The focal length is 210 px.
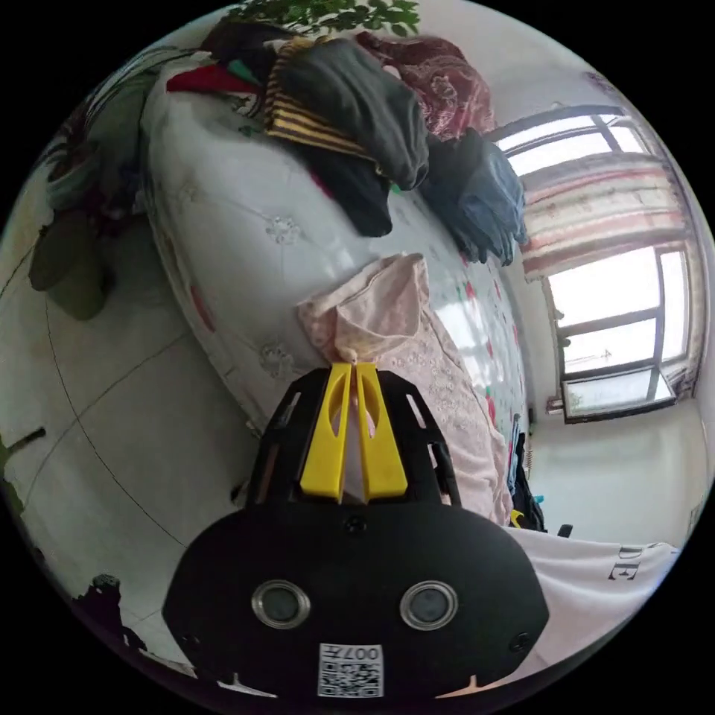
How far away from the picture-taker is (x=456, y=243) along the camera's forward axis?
591 millimetres

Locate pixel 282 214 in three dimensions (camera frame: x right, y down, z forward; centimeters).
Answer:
(-7.3, -13.9, 15.8)

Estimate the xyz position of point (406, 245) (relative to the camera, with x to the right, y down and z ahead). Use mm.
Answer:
(79, -206, 324)

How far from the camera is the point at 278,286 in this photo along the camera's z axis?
0.15 metres

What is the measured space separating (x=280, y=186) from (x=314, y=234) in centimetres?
6.8

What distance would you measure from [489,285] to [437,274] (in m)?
0.73

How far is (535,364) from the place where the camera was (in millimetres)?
1696

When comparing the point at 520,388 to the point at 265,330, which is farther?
the point at 520,388

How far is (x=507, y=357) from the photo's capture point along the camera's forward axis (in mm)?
916

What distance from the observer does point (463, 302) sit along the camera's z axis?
49.4cm

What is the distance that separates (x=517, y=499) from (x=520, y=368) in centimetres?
100.8

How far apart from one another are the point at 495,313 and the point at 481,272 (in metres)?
0.20

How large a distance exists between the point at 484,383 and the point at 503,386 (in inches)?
12.42

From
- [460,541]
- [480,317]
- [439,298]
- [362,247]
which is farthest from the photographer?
[480,317]

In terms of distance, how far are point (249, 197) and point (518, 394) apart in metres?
1.47

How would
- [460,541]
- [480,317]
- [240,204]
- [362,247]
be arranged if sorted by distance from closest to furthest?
[460,541], [240,204], [362,247], [480,317]

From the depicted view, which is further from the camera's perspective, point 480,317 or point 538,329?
point 538,329

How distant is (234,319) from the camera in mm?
160

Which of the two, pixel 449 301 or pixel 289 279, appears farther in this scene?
pixel 449 301

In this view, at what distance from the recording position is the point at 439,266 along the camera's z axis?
0.41 meters

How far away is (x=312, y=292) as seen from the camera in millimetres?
173

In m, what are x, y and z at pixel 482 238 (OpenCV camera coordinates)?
(0.375, -0.387, 0.513)

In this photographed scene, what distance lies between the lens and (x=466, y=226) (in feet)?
1.62
